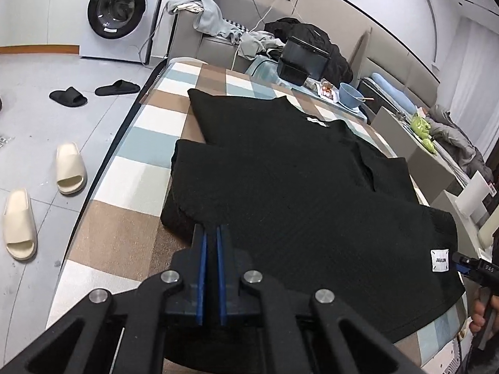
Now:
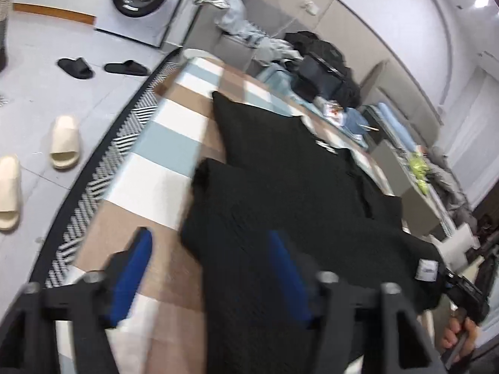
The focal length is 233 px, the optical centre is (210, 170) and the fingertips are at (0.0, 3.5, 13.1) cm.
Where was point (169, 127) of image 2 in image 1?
[148, 129]
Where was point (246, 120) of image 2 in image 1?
[226, 109]
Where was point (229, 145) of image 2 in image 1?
[208, 135]
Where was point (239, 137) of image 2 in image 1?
[218, 126]
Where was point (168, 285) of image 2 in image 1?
[154, 267]
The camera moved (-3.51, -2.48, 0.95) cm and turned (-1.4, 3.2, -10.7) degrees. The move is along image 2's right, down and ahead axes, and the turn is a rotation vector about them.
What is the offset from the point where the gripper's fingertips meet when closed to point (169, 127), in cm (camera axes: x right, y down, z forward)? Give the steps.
In image 1: (148, 129)
Lens distortion: small
With the camera's turn undone = (148, 129) rotated by (1.4, -3.2, 10.7) degrees = (143, 110)
Disparity in x = 143 − 169 = -26 px
Pixels from centre = 143 − 210 = -67 px
Depth = (focal length × move right − pixels from centre × move ahead) ÷ disparity = (233 × (-3.51) − (-67) × 0.95) ÷ (-26) = (-817.83 − (-63.65)) ÷ (-26) = -754.18 ÷ (-26) = 29.0 cm
Right of the camera = (x − centre x) × depth ÷ focal length = (169 − 210) × 29.0 ÷ 233 = -5.1 cm
Down from the camera = (y − centre y) × depth ÷ focal length = (127 − 170) × 29.0 ÷ 233 = -5.4 cm
Offset = (right, down, depth) − fingertips = (-5.1, -5.4, 29.0) − (0.0, 3.5, 13.1) = (-5.1, -8.9, 15.9) cm
Between the fingers? no
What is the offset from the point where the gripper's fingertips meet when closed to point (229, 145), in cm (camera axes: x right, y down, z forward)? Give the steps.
In image 1: (208, 135)
Lens distortion: small
With the camera's turn undone = (208, 135) rotated by (1.4, -3.2, 10.7) degrees = (202, 128)
Disparity in x = 202 − 229 = -27 px
Pixels from centre = 202 − 210 = -8 px
Depth = (focal length × move right − pixels from centre × move ahead) ÷ disparity = (233 × (-3.51) − (-8) × 0.95) ÷ (-27) = (-817.83 − (-7.6)) ÷ (-27) = -810.23 ÷ (-27) = 30.0 cm
Right of the camera = (x − centre x) × depth ÷ focal length = (229 − 210) × 30.0 ÷ 233 = 2.4 cm
Down from the camera = (y − centre y) × depth ÷ focal length = (145 − 170) × 30.0 ÷ 233 = -3.2 cm
Offset = (right, down, depth) − fingertips = (2.4, -3.2, 30.0) − (0.0, 3.5, 13.1) = (2.4, -6.7, 16.9) cm
Between the fingers? no
